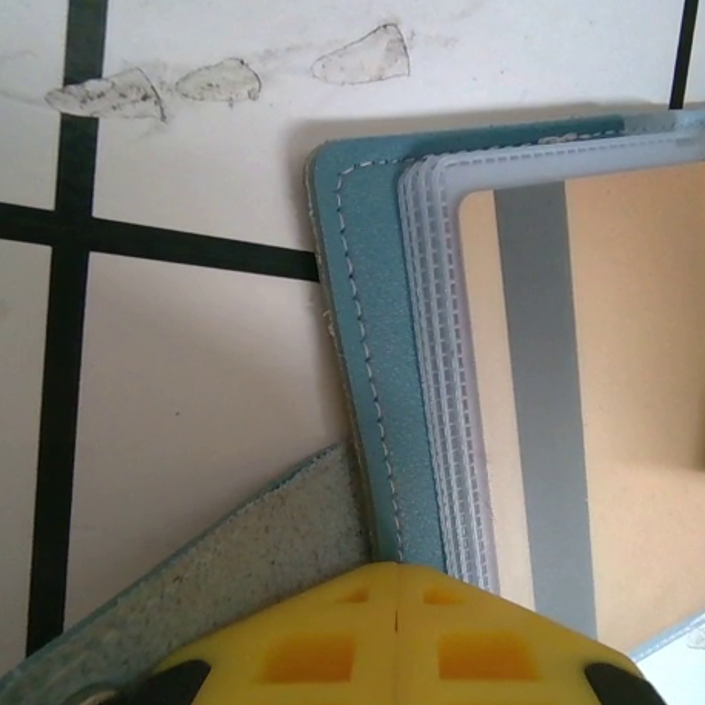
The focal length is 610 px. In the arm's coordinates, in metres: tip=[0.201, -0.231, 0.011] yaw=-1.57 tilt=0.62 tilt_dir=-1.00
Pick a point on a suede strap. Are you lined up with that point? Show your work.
Suede strap: pixel (239, 571)
Going straight down, the gripper lands at: (384, 583)
Gap right in the image ≈ -0.024 m
Gap up in the image ≈ 0.008 m
Image right, in the arm's axes = (cos(yaw), sin(yaw)) = (cos(-1.57), sin(-1.57)) = (0.001, -1.000)
Image up, in the arm's axes = (-sin(yaw), cos(yaw)) = (1.000, 0.001)
Move = gap right × image right + gap up × image up = -0.024 × (0.001, -1.000) + 0.008 × (1.000, 0.001) = (0.008, 0.024) m
New position = tip + move = (0.201, -0.231) + (0.008, 0.024) = (0.209, -0.207) m
Distance to move = √(0.008² + 0.024²) = 0.025 m
Lined up (within 0.02 m)? 0.025 ≥ 0.02, so no
